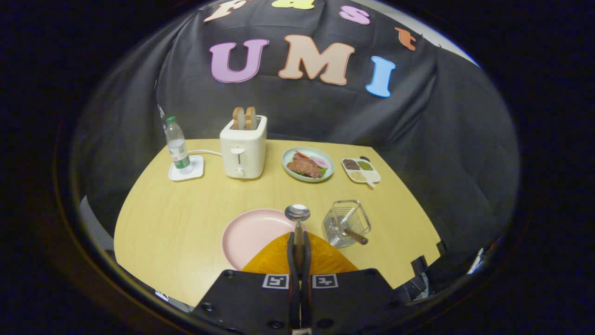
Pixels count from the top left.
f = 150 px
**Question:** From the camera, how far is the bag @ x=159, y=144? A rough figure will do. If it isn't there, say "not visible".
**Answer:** not visible

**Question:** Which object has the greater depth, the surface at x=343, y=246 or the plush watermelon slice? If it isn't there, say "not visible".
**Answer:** not visible

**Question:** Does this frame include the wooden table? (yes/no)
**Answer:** Yes.

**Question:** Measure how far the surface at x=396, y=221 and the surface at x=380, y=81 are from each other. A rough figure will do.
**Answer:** 81 centimeters.

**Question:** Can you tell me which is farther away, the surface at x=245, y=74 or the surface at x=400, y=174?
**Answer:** The surface at x=400, y=174.

